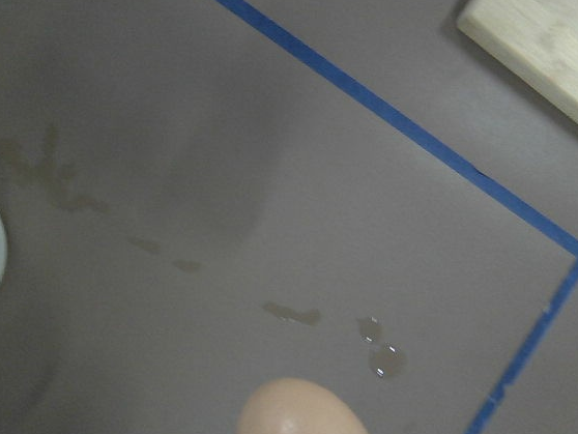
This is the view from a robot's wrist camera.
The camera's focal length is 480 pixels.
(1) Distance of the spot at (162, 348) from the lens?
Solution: about 288 mm
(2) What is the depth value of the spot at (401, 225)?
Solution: about 306 mm
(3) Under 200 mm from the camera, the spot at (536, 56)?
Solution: nope
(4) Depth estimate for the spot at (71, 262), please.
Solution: about 280 mm
